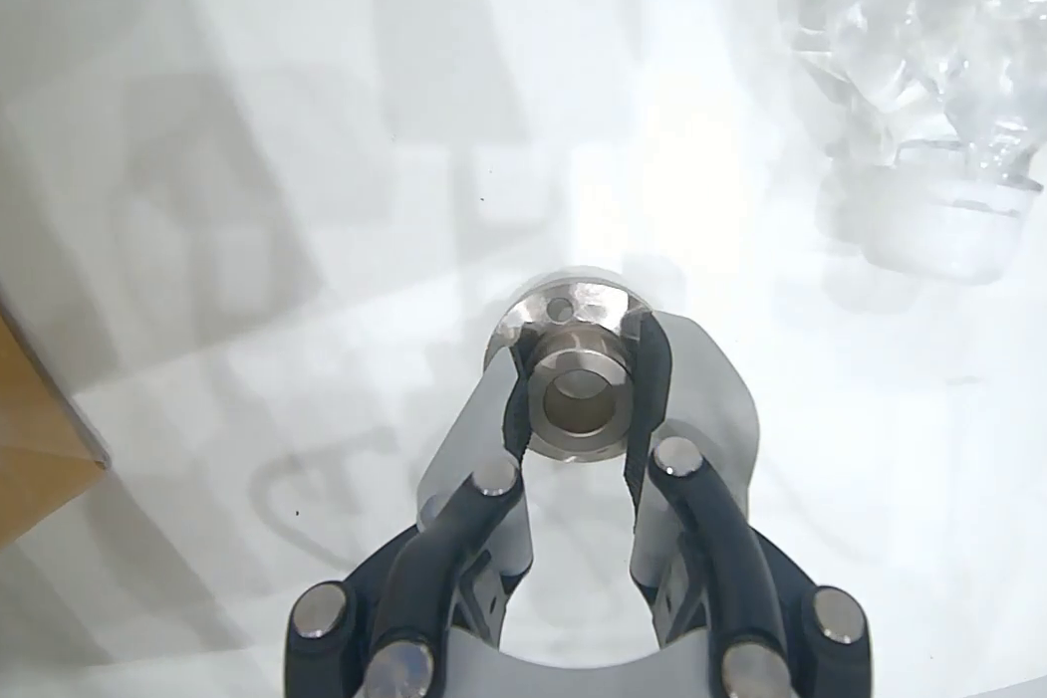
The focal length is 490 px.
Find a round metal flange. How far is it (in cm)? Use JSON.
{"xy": [574, 327], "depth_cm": 12.4}
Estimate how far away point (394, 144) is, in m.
0.134
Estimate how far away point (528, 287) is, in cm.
14.8
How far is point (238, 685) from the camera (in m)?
0.212
